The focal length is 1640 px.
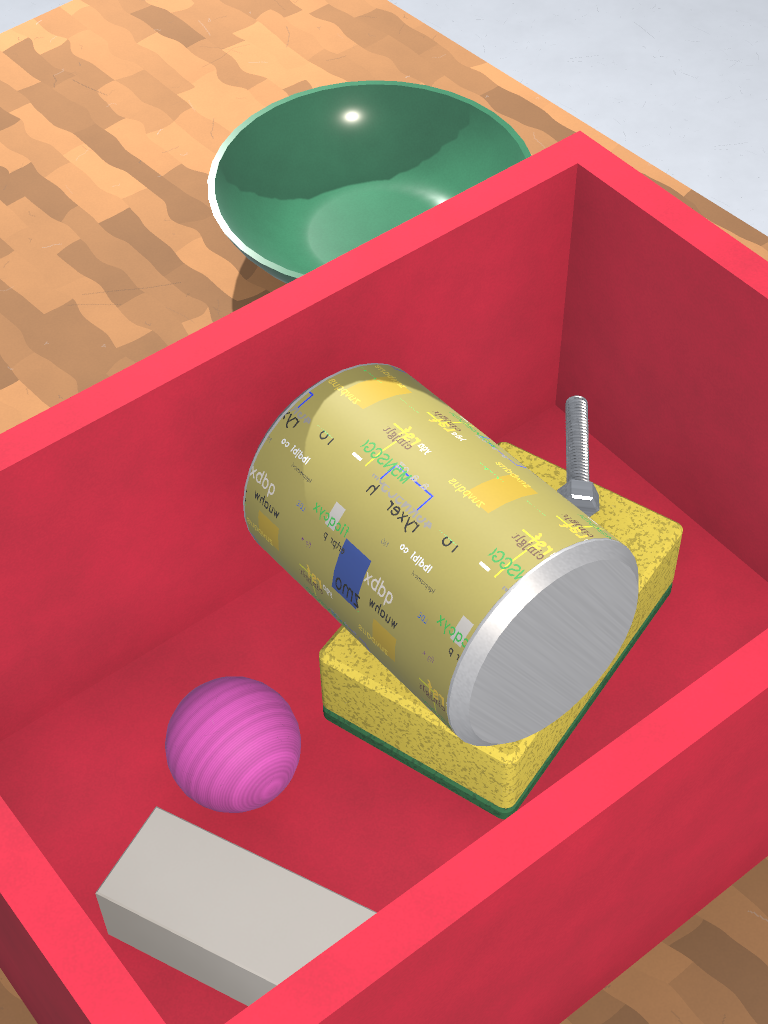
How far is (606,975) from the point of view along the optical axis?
48.2cm

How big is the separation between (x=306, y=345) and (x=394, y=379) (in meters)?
0.03

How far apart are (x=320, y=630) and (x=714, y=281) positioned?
0.587ft

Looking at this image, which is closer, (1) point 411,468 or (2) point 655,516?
(1) point 411,468

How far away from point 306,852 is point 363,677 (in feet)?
0.19

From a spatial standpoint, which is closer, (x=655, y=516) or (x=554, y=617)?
(x=554, y=617)

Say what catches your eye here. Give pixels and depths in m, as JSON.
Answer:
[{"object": "ball", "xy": [233, 744], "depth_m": 0.497}, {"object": "can", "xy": [440, 553], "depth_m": 0.461}]

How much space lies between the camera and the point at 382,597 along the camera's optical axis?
18.57 inches

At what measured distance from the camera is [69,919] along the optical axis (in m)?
0.38

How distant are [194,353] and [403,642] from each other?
0.359 ft

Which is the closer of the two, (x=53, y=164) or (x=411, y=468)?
(x=411, y=468)

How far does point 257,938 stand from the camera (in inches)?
18.43

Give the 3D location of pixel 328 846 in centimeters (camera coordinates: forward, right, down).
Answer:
(51.8, -1.8, 10.6)

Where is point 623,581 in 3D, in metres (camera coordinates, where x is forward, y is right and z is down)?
(0.477, 0.070, 0.020)

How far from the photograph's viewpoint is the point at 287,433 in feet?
1.65

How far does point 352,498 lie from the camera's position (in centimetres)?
48.2

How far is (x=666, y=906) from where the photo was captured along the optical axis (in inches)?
18.82

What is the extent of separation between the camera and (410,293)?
0.54 metres
